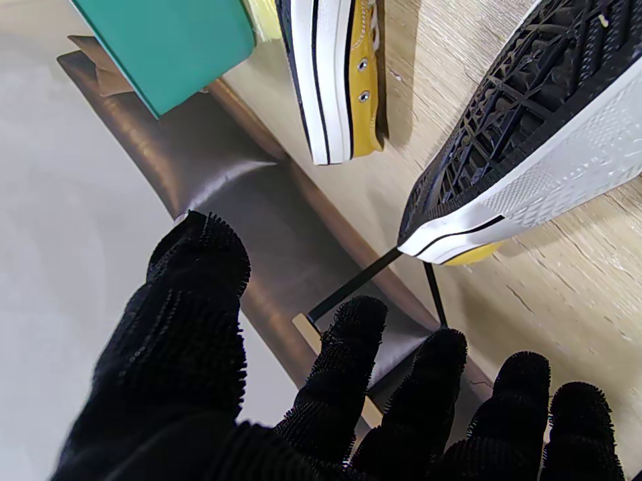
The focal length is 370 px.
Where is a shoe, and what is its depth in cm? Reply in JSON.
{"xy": [329, 27], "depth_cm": 21.0}
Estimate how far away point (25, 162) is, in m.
0.586
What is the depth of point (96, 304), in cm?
53.4
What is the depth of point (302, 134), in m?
0.522
